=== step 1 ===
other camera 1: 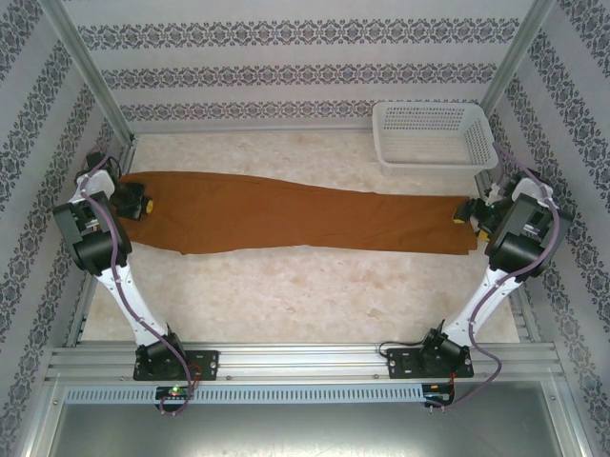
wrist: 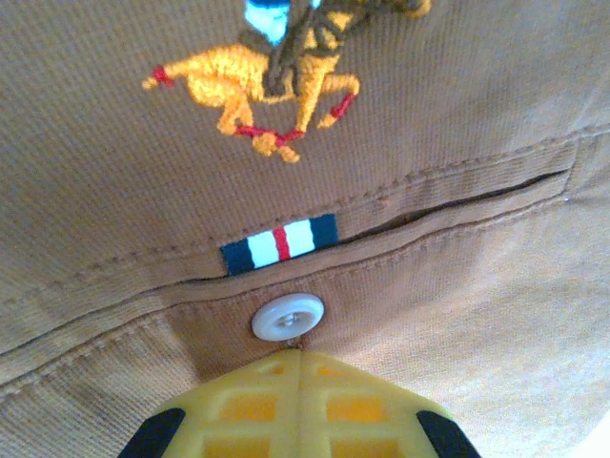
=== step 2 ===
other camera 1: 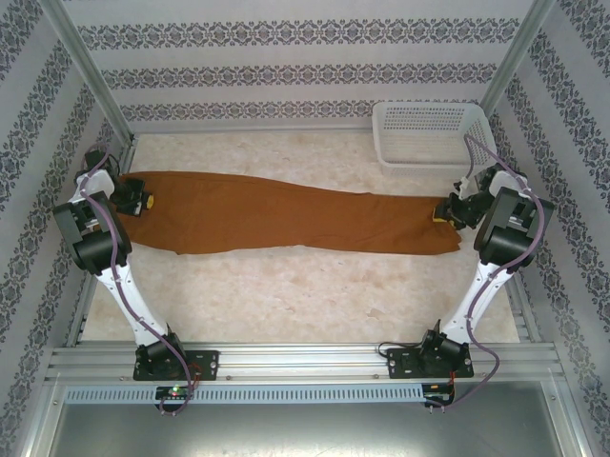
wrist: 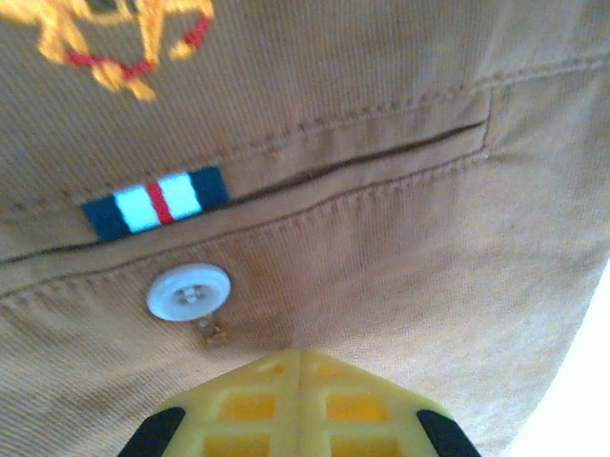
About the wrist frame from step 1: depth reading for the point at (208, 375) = 92 millimeters
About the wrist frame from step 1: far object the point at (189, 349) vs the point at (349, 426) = The point at (189, 349)
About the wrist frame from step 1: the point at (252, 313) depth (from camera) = 86 millimeters
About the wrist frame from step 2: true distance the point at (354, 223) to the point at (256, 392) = 40 millimeters
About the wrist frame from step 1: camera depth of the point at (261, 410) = 70 millimeters
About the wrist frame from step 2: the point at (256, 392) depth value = 73 millimeters
